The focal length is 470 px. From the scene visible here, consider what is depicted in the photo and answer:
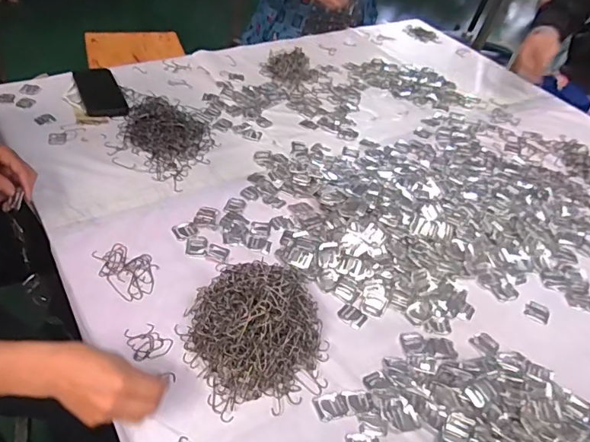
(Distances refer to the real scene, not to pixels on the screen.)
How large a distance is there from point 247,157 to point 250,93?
0.228m

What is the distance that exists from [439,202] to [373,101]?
0.389m

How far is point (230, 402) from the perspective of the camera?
1.685 feet

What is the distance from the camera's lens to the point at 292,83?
1.097 meters

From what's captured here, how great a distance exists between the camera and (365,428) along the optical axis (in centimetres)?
53.4

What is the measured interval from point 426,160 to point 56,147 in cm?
69.0

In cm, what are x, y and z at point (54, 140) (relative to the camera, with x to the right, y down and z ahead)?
(-43.1, -14.5, 78.5)

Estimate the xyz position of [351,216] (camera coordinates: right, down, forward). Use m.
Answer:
(0.078, -0.003, 0.751)

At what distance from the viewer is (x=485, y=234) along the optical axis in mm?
808

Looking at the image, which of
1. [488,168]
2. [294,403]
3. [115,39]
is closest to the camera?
[294,403]

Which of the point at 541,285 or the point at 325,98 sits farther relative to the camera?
the point at 325,98

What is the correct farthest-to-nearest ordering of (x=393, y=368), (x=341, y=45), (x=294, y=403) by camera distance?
1. (x=341, y=45)
2. (x=393, y=368)
3. (x=294, y=403)

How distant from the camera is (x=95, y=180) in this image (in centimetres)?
73.5

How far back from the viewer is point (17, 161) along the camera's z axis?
1.993ft

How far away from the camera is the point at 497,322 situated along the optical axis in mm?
711

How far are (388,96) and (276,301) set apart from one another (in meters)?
0.741

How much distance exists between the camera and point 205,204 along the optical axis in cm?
75.2

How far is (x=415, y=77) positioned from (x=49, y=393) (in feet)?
3.511

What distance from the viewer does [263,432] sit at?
1.640 ft

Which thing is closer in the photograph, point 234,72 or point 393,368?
point 393,368

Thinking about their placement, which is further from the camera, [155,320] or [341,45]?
[341,45]

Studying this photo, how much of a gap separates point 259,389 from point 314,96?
0.722m

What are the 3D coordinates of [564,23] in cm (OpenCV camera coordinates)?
(67.2, -49.9, 144.2)
